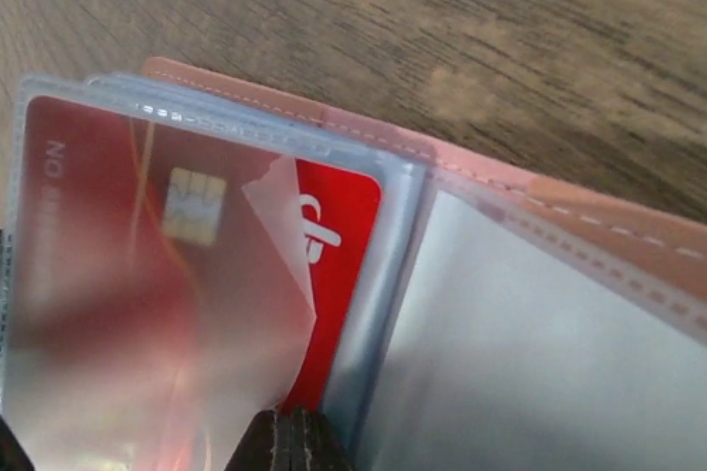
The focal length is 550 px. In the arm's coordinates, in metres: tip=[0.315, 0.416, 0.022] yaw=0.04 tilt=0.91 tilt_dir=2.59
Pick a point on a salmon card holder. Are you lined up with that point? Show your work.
Salmon card holder: at (159, 307)
Going straight down, the gripper lands at: (289, 443)
Offset right in the picture ≈ -0.010 m
Offset up in the picture ≈ 0.023 m
Picture right, in the arm's axes = (cos(yaw), sin(yaw)) = (cos(0.04), sin(0.04)) = (0.999, 0.040)
Picture up, in the arm's axes = (-sin(yaw), cos(yaw)) = (-0.040, 0.999)
Move = offset right × picture right + offset up × picture up = -0.010 × (0.999, 0.040) + 0.023 × (-0.040, 0.999) = (-0.011, 0.023) m
New position = tip + move = (0.315, 0.416) + (-0.011, 0.023) = (0.304, 0.439) m
Distance to move = √((-0.011)² + 0.023²) = 0.025 m
Lined up (within 0.02 m)? 0.025 ≥ 0.02, so no
